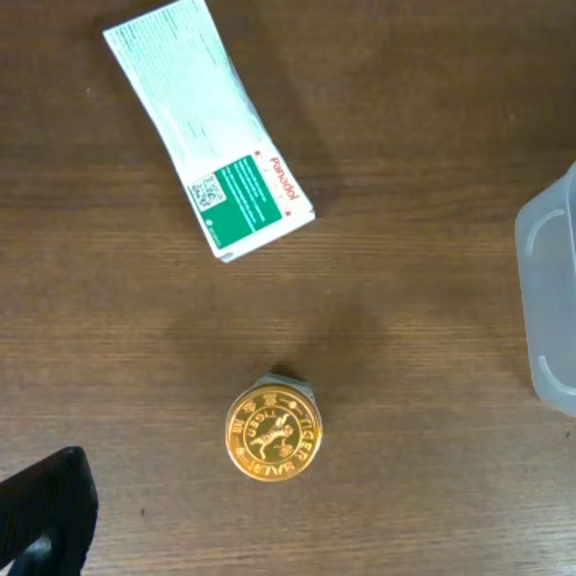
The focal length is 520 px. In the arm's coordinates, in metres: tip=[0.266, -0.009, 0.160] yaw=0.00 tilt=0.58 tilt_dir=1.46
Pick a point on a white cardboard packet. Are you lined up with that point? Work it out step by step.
White cardboard packet: pixel (247, 199)
Going straight down, the gripper lands at: (325, 394)
Offset right in the picture ~ -0.038 m
Offset up in the picture ~ 0.092 m
Picture right, in the arm's axes = (cos(yaw), sin(yaw)) = (cos(0.00), sin(0.00)) = (1.000, 0.000)
Picture up, in the arm's axes = (-sin(yaw), cos(yaw)) = (0.000, 1.000)
Move = offset right * picture right + offset up * picture up = -0.038 * (1.000, 0.000) + 0.092 * (0.000, 1.000) = (-0.038, 0.092) m
Target = tip + move = (0.266, -0.009) + (-0.038, 0.092) = (0.228, 0.083) m
Length of the move = sqrt((-0.038)**2 + 0.092**2) = 0.100 m
Lined up (within 0.02 m)? 0.100 >= 0.02, so no
